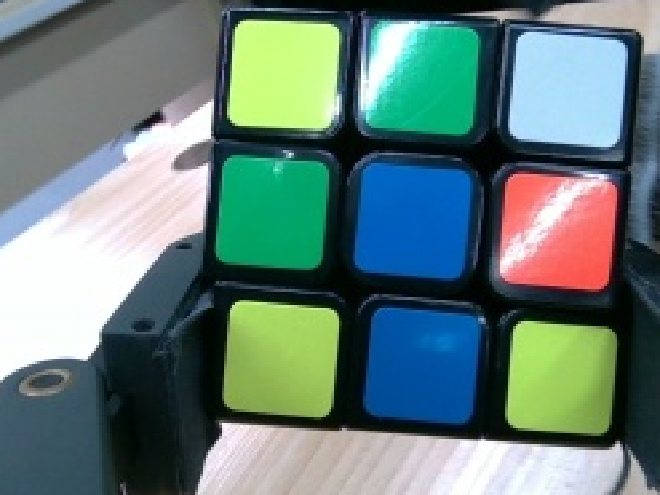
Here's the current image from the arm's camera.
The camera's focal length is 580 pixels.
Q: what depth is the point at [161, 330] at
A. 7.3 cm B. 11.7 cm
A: A
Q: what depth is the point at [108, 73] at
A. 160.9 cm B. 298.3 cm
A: A
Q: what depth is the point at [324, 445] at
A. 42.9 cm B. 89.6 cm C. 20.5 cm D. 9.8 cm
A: C
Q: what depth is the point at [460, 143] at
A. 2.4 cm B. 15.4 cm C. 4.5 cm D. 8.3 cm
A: D
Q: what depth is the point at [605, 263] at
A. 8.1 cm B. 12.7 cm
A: A
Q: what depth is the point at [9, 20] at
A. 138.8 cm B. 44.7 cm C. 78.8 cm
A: A
